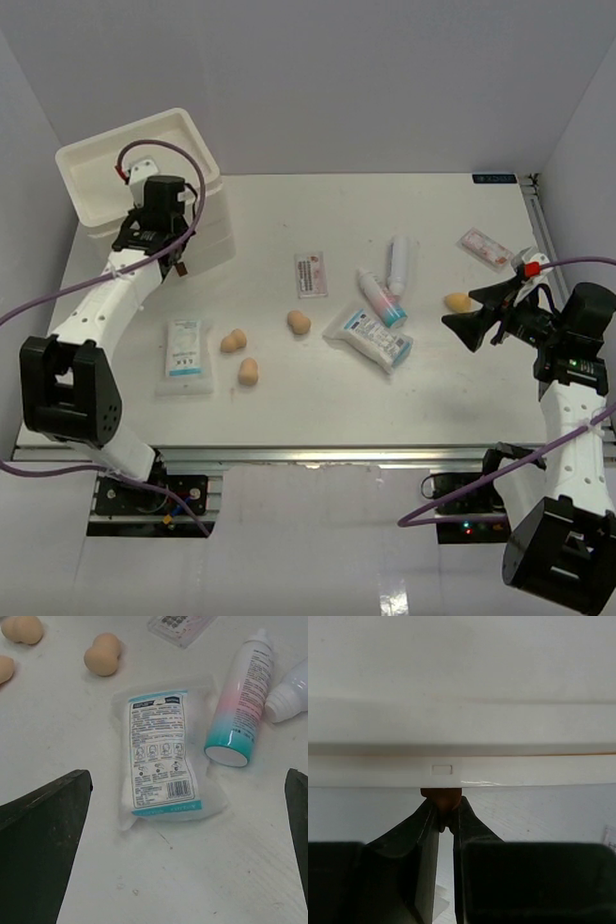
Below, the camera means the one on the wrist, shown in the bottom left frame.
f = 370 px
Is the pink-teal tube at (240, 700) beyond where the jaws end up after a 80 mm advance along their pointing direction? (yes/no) yes
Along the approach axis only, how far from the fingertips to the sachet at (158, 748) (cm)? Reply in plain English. Along the tool axis, the sachet at (158, 748) sits beyond the tool tip by 12.3 cm.
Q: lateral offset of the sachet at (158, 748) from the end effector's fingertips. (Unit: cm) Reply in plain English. The left-right offset of the sachet at (158, 748) with respect to the end effector is 3.5 cm to the left.
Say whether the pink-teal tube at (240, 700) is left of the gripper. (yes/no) no
